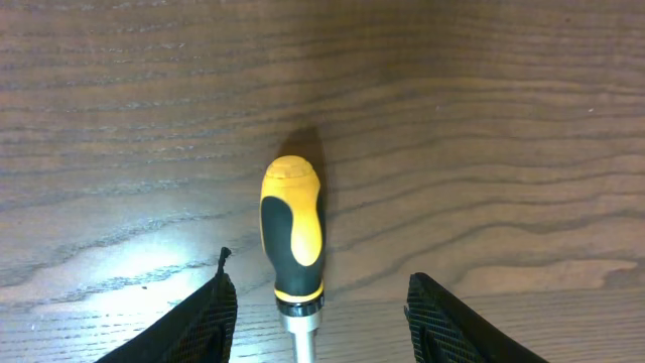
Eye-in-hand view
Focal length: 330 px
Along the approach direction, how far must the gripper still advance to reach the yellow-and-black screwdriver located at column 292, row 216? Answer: Around 0.048 metres forward.
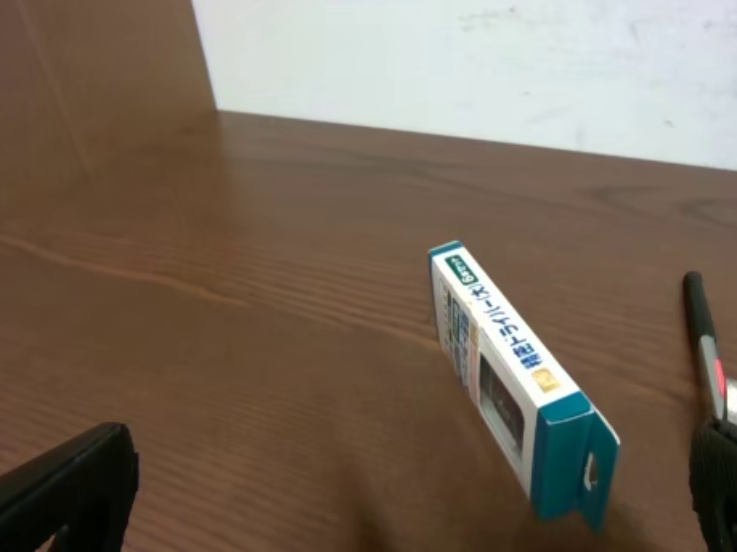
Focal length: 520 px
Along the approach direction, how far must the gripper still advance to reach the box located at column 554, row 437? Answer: Around 0.086 metres forward.
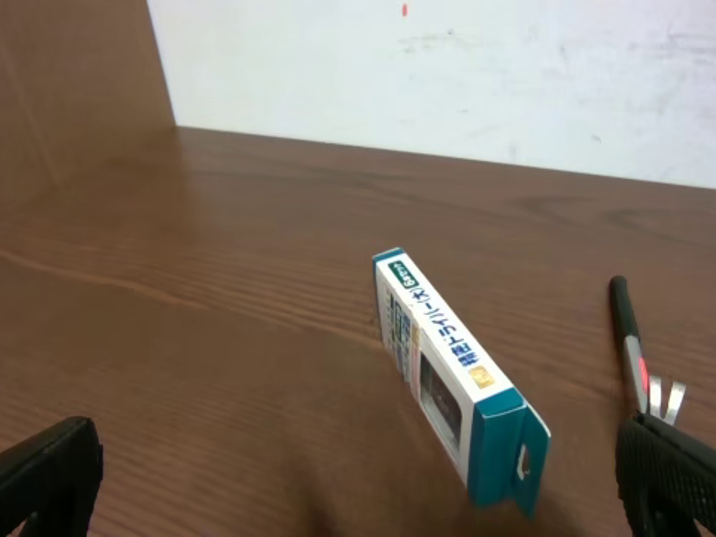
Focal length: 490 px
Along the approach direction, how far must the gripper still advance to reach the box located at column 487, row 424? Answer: Around 0.085 metres forward.
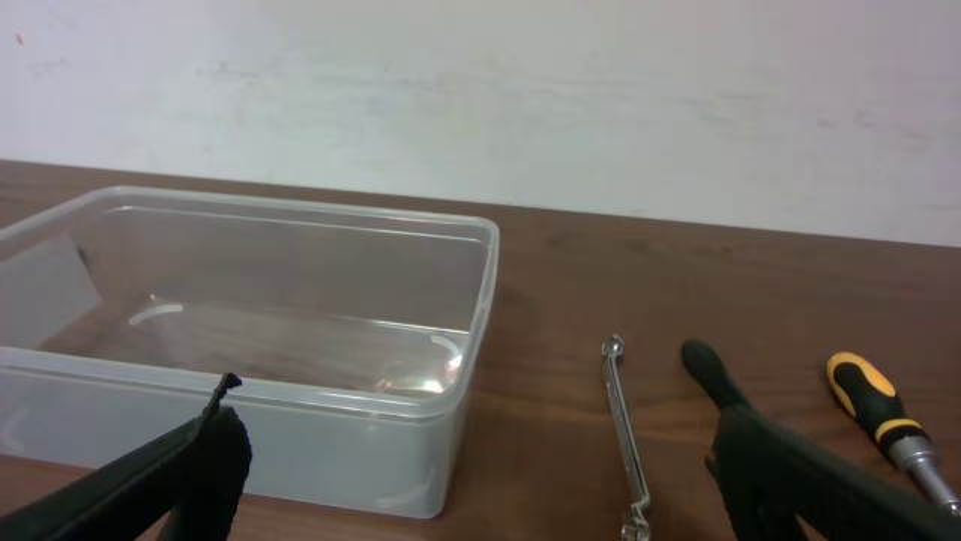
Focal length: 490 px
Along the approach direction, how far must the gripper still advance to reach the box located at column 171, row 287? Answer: Around 0.282 metres forward.
